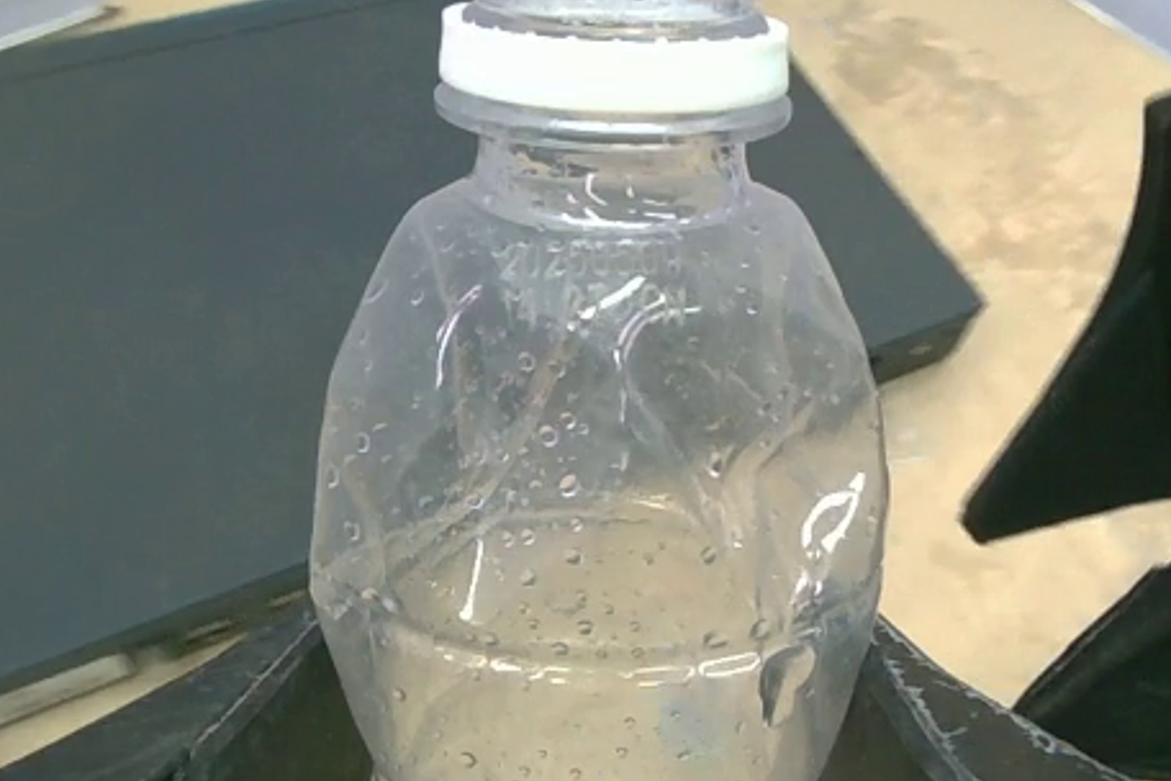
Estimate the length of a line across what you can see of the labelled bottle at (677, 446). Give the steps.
Actual size ≈ 5.3 cm
Edge pixels: (325, 437), (882, 452)
Apparent size = √((882 − 325)² + (452 − 437)²) = 557 px
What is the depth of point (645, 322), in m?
0.094
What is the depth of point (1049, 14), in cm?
68.8
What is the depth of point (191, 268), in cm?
44.2
